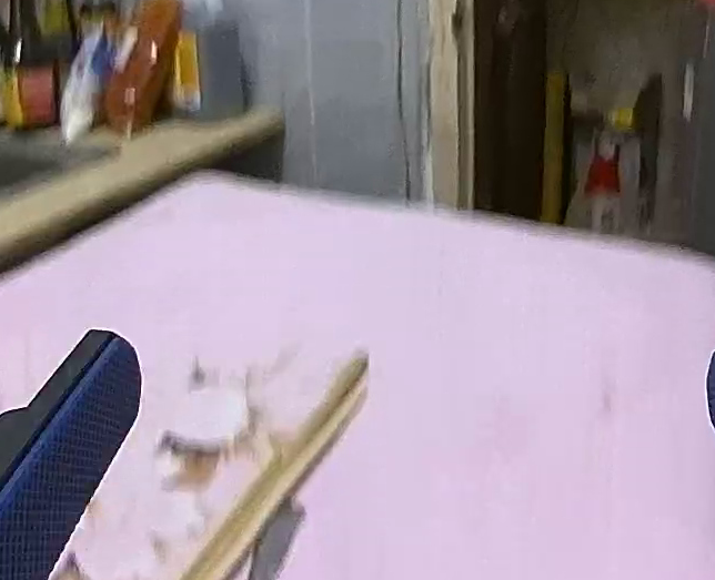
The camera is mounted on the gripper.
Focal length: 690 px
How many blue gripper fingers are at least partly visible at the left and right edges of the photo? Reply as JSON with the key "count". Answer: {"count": 2}
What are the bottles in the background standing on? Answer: A counter with a wooden edge
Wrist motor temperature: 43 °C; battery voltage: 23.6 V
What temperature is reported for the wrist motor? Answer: The wrist motor temperature is 43 °C.
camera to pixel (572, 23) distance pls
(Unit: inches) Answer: 74.0 inches
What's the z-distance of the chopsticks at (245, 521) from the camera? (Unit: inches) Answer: 10.6 inches
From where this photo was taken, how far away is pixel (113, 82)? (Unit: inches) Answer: 33.5 inches
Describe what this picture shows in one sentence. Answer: A blue gripper is held over a pink surface with a long, thin wooden object and some scattered pieces on it, with bottles on a counter and a dark doorway in the blurry background.
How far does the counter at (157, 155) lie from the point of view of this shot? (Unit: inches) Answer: 30.1 inches
